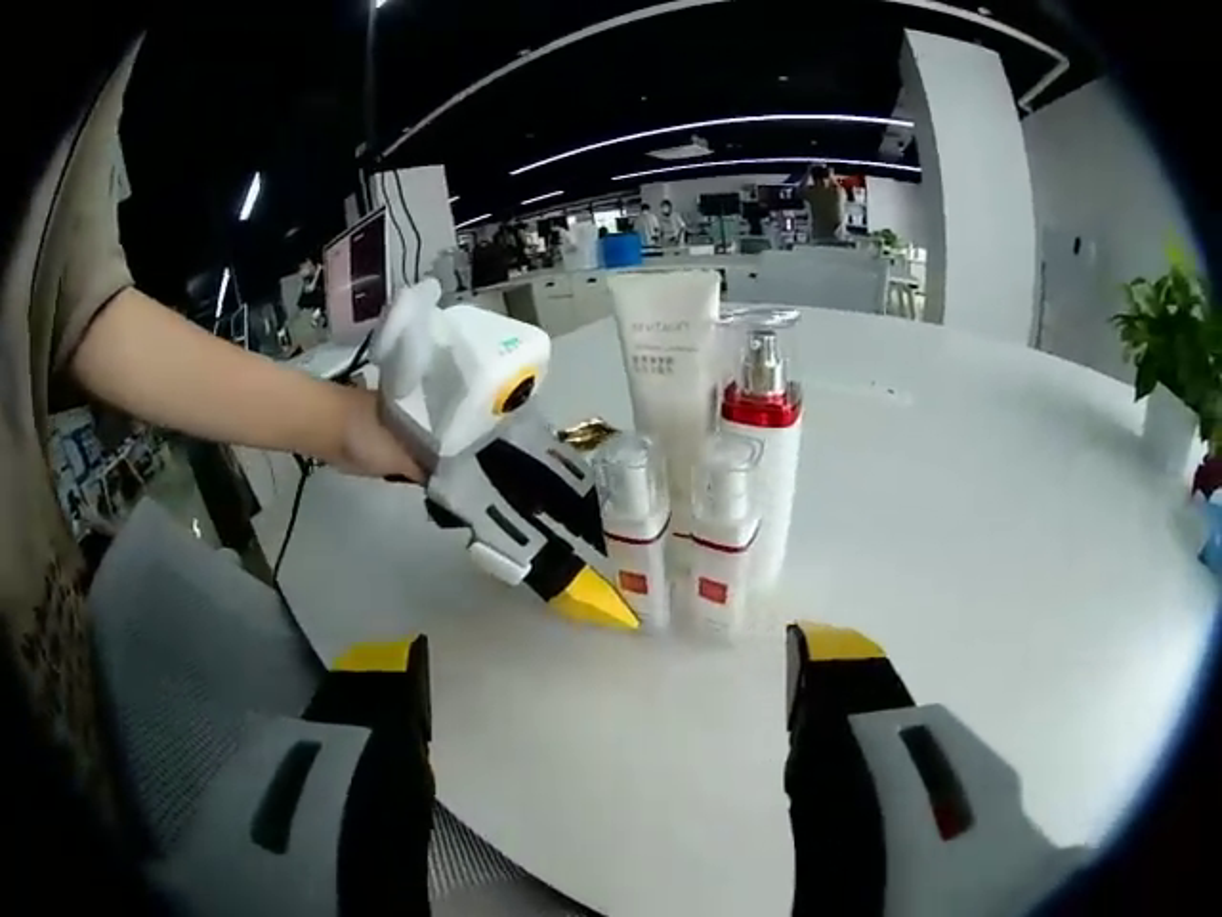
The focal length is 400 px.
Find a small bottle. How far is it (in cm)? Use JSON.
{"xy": [632, 530], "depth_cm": 17.5}
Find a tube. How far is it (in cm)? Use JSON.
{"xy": [669, 383], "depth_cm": 20.1}
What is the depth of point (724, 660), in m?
0.20
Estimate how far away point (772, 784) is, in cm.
12.7
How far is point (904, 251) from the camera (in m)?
3.25
